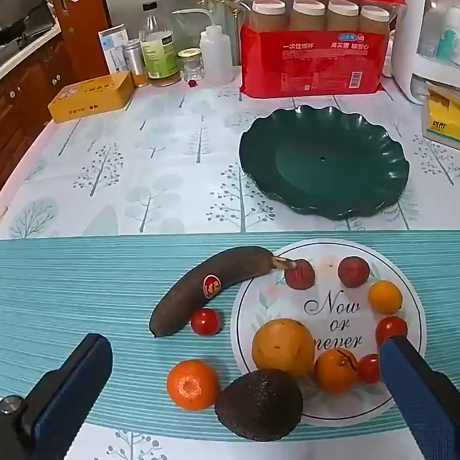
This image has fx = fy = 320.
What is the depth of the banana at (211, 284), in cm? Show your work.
True size ≈ 13.7 cm
Endpoints: (150, 319), (270, 252)
Apparent size = √((270 - 150)² + (319 - 252)²) = 137 px
Distance = focal length × true size / apparent size = 320 × 13.7 / 137 = 32.0 cm
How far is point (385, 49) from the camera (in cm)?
48.0
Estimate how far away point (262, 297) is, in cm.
32.5
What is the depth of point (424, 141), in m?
0.471
